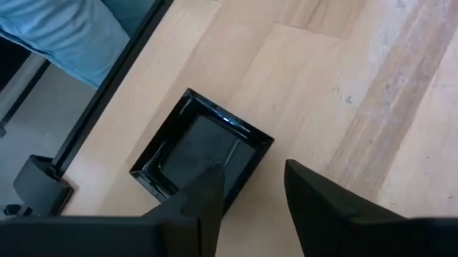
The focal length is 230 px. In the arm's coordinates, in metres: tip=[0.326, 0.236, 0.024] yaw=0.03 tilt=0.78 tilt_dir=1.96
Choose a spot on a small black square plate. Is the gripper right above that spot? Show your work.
Small black square plate: pixel (204, 138)
Going straight down, the gripper lands at: (262, 176)
Gap right in the image ≈ -0.034 m
Gap up in the image ≈ 0.024 m
Image right, in the arm's axes = (cos(yaw), sin(yaw)) = (cos(0.03), sin(0.03)) = (1.000, 0.030)
Image up, in the arm's axes = (-sin(yaw), cos(yaw)) = (-0.030, 1.000)
Move = gap right × image right + gap up × image up = -0.034 × (1.000, 0.030) + 0.024 × (-0.030, 1.000) = (-0.035, 0.023) m
Goal = tip + move = (0.326, 0.236) + (-0.035, 0.023) = (0.291, 0.259) m
Distance to move = √((-0.035)² + 0.023²) = 0.042 m
Lined up (within 0.02 m)? 0.042 ≥ 0.02, so no
